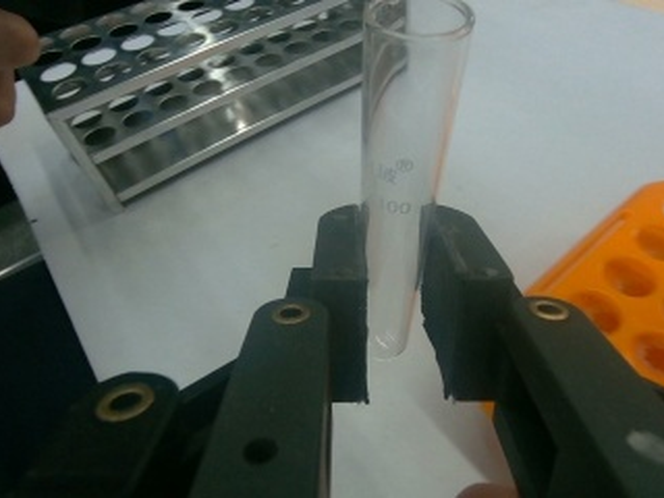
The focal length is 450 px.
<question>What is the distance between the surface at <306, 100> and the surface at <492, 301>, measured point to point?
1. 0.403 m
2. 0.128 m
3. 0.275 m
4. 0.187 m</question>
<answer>3</answer>
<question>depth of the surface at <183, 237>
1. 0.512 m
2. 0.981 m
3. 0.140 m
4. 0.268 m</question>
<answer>4</answer>
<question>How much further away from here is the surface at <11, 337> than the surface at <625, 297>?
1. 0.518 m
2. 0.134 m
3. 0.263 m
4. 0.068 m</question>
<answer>2</answer>
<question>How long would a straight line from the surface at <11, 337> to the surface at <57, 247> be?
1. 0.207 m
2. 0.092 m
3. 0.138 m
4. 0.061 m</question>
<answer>4</answer>
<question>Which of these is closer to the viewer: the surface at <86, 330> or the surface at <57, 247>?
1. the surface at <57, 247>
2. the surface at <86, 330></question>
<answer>2</answer>
